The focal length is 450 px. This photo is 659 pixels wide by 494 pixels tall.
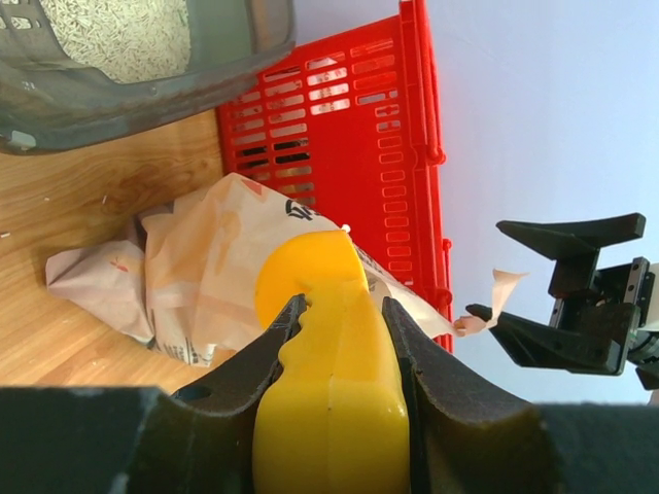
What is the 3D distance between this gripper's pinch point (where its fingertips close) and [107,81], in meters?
0.187

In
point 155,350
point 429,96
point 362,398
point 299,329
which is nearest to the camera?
point 362,398

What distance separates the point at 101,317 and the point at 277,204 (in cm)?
15.0

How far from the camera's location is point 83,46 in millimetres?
324

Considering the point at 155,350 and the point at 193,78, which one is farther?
the point at 155,350

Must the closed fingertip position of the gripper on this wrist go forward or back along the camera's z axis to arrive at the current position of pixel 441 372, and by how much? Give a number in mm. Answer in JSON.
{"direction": "back", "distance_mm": 65}

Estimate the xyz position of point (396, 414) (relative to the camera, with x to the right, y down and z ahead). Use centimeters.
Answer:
(1.1, 2.7, 7.1)

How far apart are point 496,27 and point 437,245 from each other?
419 mm

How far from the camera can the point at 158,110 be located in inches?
11.39

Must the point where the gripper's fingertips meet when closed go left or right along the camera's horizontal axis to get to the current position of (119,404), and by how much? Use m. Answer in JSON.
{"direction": "left", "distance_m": 0.021}

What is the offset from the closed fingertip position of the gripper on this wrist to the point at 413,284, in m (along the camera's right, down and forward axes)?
(0.082, 0.020, 0.309)

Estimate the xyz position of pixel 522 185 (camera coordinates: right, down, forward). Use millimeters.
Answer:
(319, -101, 720)

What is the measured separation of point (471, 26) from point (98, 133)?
2.004 feet

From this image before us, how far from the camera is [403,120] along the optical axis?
0.433 meters

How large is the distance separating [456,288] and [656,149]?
379 mm

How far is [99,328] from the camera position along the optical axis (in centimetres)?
33.4

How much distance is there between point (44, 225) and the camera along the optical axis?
0.297 metres

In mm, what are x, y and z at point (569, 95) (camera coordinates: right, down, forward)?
(369, -233, 663)

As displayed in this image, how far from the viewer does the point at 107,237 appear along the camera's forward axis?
34.9cm

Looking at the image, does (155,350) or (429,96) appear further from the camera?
(429,96)

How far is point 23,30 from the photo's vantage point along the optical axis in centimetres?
20.8

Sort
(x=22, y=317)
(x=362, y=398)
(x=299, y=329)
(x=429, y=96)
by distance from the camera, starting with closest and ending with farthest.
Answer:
(x=362, y=398) < (x=299, y=329) < (x=22, y=317) < (x=429, y=96)

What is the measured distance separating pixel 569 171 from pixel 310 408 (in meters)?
0.748

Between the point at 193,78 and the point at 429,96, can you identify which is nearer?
the point at 193,78

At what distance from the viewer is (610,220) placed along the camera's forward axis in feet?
1.259

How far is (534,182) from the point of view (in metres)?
0.713

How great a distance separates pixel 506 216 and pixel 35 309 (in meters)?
0.670
